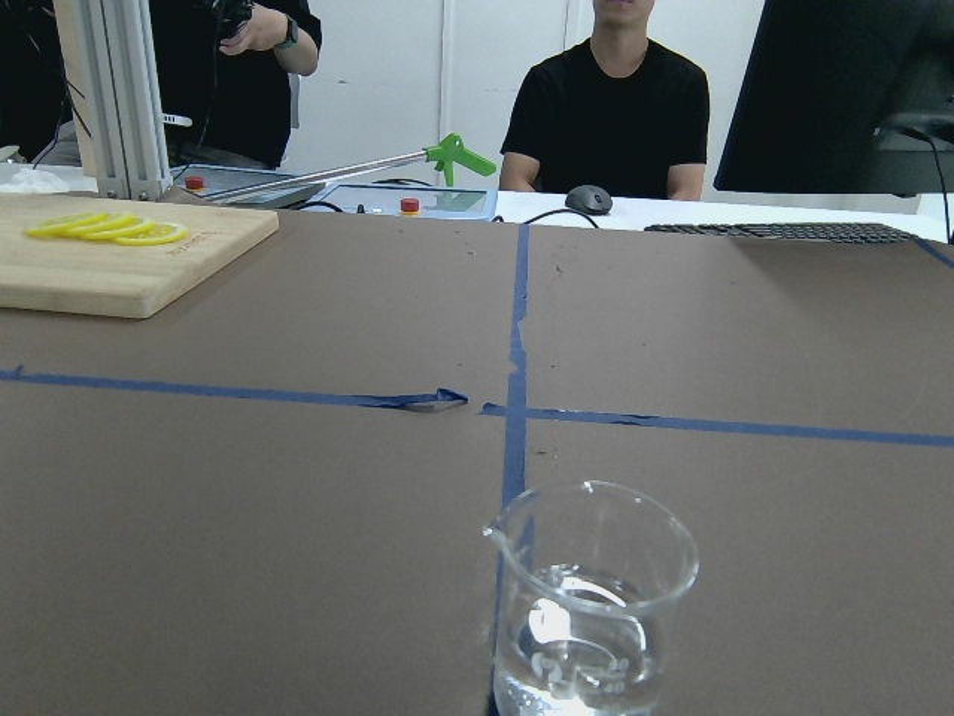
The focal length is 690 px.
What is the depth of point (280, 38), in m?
1.56
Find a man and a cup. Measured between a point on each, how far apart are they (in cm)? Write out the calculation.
Man: pixel (611, 112), depth ≈ 160.7 cm
Cup: pixel (561, 607), depth ≈ 18.4 cm
Difference across the image ≈ 69.6 cm
Depth difference = 160.7 − 18.4 = 142.3 cm
Distance = √(difference across the image² + depth difference²) = √(69.6² + 142.3²) = 158.4 cm
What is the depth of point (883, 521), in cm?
28.8
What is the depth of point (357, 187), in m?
1.20
